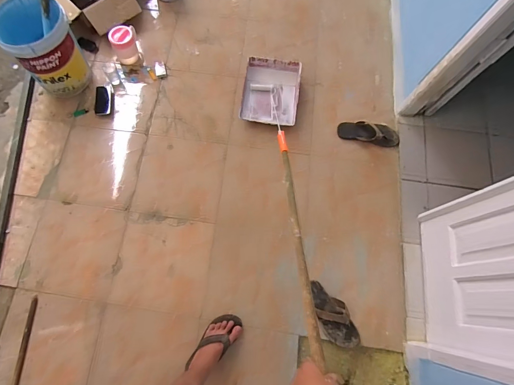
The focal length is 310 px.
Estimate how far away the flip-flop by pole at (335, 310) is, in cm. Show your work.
Edge pixels: (316, 280), (348, 348)
Real size ≈ 29.9 cm
Apparent size = √((348 - 316)² + (348 - 280)²) = 75 px
Depth = focal length × real size / apparent size = 310 × 29.9 / 75 = 123.6 cm
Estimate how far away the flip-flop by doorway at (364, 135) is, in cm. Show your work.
Edge pixels: (336, 127), (399, 139)
Real size ≈ 31.3 cm
Apparent size = √((399 - 336)² + (139 - 127)²) = 64 px
Depth = focal length × real size / apparent size = 310 × 31.3 / 64 = 151.6 cm
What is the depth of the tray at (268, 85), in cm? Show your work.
Edge pixels: (275, 59), (266, 124)
Real size ≈ 33.6 cm
Apparent size = √((275 - 266)² + (124 - 59)²) = 66 px
Depth = focal length × real size / apparent size = 310 × 33.6 / 66 = 157.8 cm
